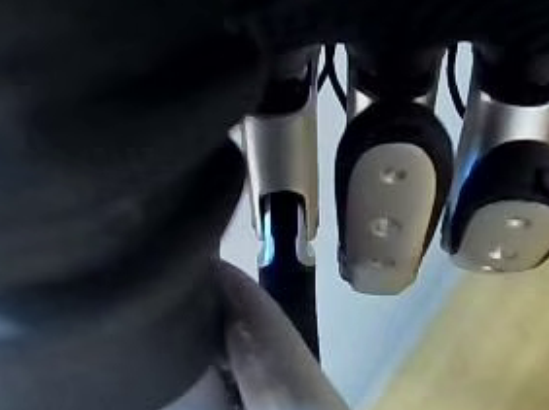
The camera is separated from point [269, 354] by 8 centimeters.
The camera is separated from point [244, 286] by 9 centimeters.
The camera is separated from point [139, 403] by 7 centimeters.
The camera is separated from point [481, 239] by 12 centimeters.
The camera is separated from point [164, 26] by 5 centimeters.
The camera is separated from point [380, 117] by 10 centimeters.
